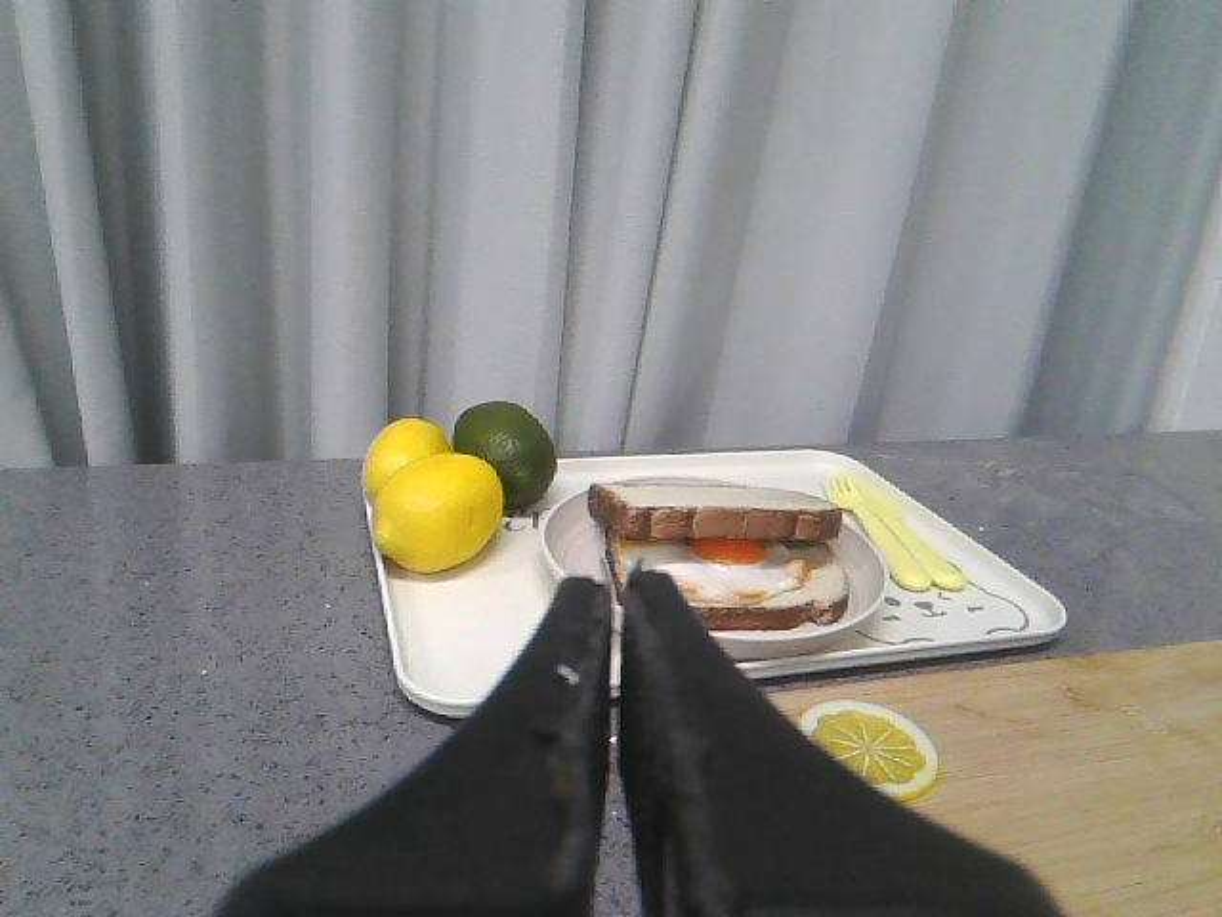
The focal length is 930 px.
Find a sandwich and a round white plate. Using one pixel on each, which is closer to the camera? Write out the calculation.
Sandwich: at (749, 554), depth ≈ 52.6 cm
Round white plate: at (569, 533), depth ≈ 58.9 cm
Comparison: 52.6 < 58.9
Closer to the camera: sandwich
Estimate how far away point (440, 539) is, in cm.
51.1
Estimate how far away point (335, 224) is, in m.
0.636
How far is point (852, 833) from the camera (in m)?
0.065
